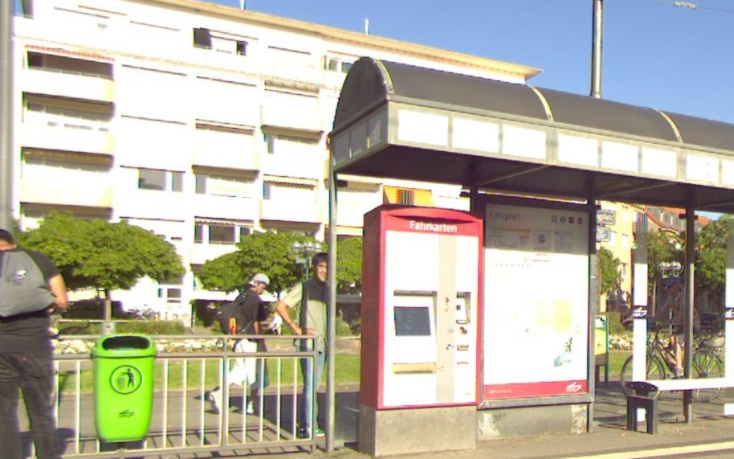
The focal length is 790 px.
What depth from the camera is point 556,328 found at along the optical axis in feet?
24.3

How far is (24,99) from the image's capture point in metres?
47.9

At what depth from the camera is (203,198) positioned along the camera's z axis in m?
50.3

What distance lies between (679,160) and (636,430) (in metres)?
2.50

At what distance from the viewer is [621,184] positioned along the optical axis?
7122 mm

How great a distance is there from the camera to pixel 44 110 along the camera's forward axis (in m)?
48.2

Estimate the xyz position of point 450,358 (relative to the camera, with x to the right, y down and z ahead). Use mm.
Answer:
(687, 1010, 6453)

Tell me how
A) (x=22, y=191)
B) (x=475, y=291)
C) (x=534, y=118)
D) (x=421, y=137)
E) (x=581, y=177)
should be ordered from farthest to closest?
1. (x=22, y=191)
2. (x=581, y=177)
3. (x=475, y=291)
4. (x=534, y=118)
5. (x=421, y=137)

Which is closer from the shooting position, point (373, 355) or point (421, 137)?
point (421, 137)

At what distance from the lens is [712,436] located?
21.5 ft

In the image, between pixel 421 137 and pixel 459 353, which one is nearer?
pixel 421 137

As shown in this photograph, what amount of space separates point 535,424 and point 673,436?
1.30m

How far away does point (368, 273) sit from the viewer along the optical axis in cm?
649

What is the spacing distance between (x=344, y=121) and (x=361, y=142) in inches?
15.7

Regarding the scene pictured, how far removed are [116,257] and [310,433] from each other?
26957mm

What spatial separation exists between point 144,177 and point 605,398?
4785 cm

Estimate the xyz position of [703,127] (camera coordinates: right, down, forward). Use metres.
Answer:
(2.96, -0.90, 6.69)

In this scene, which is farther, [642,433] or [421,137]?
[642,433]

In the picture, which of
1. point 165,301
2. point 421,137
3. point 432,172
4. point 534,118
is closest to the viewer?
point 421,137

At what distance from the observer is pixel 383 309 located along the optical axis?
6311mm

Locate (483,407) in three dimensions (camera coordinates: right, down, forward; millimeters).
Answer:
(1050, 1546, 7055)

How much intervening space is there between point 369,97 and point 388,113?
289 mm

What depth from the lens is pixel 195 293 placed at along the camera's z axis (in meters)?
46.3
